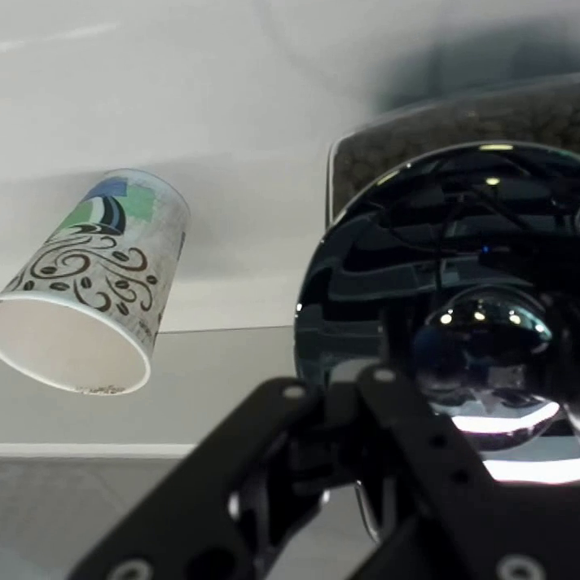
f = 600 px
Q1. What's the overall length of the patterned paper cup in inches?
A1. 5.1

Q2. Find the depth of the silver lid. Report lengths in inches.
A2. 6.9

Q3. the patterned paper cup how wide
Report lengths in inches.
A3. 3.0

